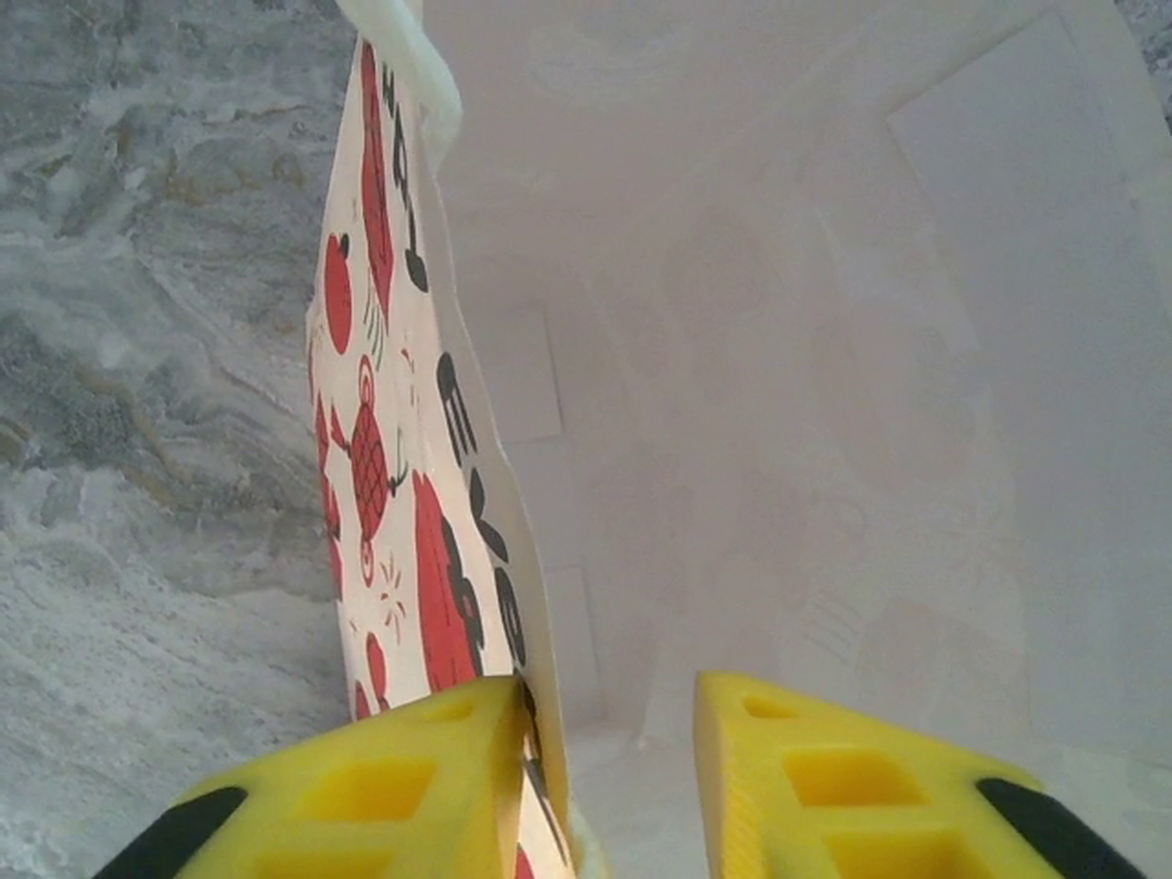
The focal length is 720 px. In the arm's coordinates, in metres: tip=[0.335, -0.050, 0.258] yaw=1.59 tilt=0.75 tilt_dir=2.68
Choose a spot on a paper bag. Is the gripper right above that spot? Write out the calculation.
Paper bag: pixel (436, 572)
Where the gripper would land: (387, 626)
Offset right in the picture: about -0.016 m (measured parallel to the ground, though from here the point appears right of the landing spot)
Offset up in the picture: about 0.018 m
Picture right, in the arm's axes = (cos(yaw), sin(yaw)) = (cos(1.59), sin(1.59)) = (-0.019, 1.000)
Picture up, in the arm's axes = (-sin(yaw), cos(yaw)) = (-1.000, -0.019)
Move = offset right * picture right + offset up * picture up = -0.016 * (-0.019, 1.000) + 0.018 * (-1.000, -0.019) = (-0.018, -0.016) m
New position = tip + move = (0.335, -0.050) + (-0.018, -0.016) = (0.317, -0.066) m
Distance to move = sqrt((-0.018)^2 + (-0.016)^2) = 0.024 m
Lined up (within 0.02 m)? 0.024 >= 0.02, so no
